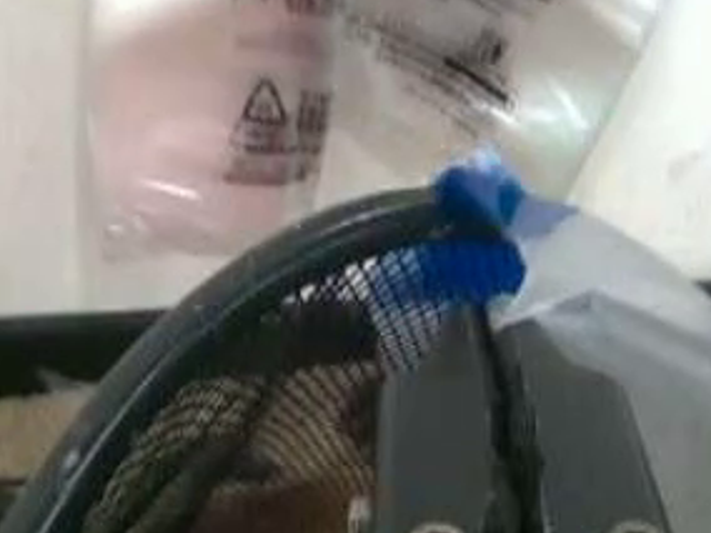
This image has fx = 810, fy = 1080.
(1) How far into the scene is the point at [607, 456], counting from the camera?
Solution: 10.6 centimetres
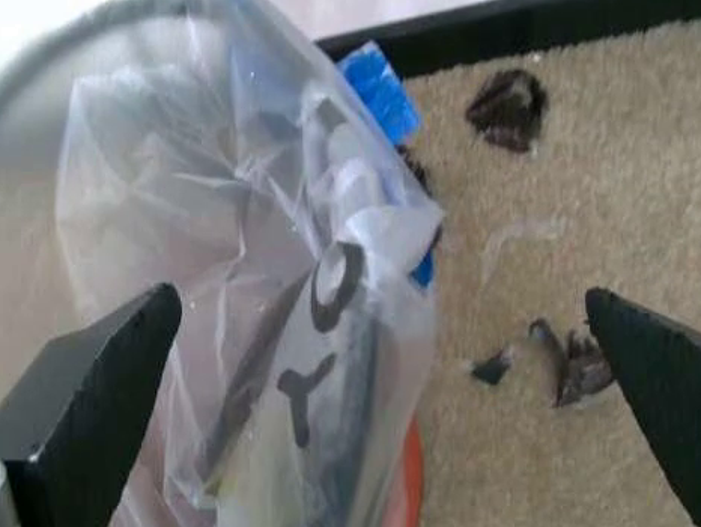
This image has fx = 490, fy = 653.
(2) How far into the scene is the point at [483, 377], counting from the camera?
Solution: 38.1 centimetres
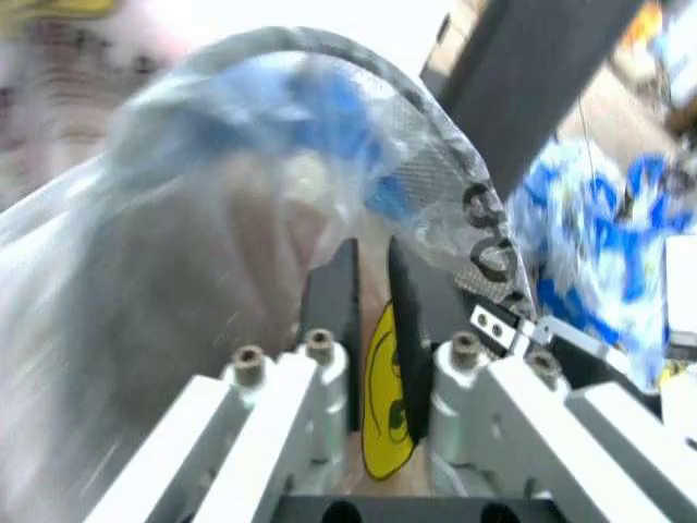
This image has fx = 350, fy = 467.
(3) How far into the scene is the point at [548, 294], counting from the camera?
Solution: 94.4 centimetres
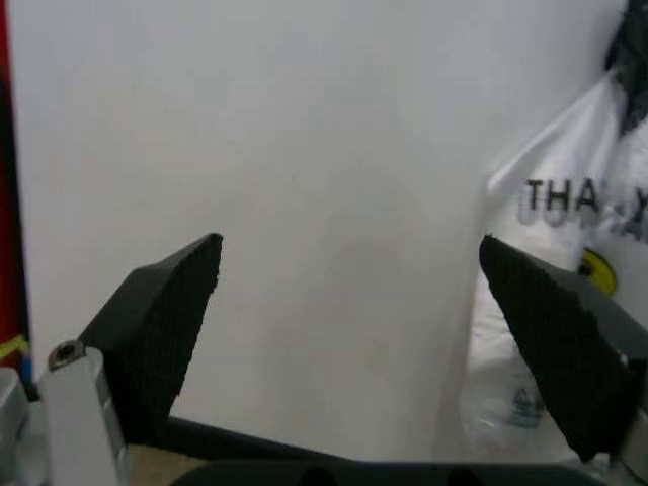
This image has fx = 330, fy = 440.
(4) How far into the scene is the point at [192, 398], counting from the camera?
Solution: 54.6 centimetres
